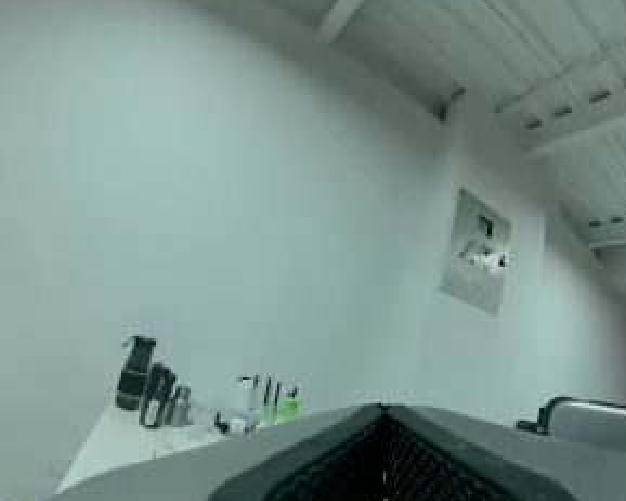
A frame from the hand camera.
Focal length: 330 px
Checking the point at x=170, y=296 against the point at x=490, y=306, the one with less depth is the point at x=170, y=296.
The photo places the point at x=488, y=309 at a depth of 1.61m.
Taking depth into account, the point at x=620, y=391 and the point at x=170, y=296 are 4.81m apart.
The segment joining the point at x=492, y=358 and the point at x=490, y=306 has a length of 0.30m.
The point at x=492, y=358 and the point at x=588, y=330 differ in depth, and the closer of them is the point at x=492, y=358.
The direct distance between the point at x=488, y=309 and the point at x=120, y=367 works out to 1.77m.
The camera is separated from the point at x=120, y=367 by 1.20m.
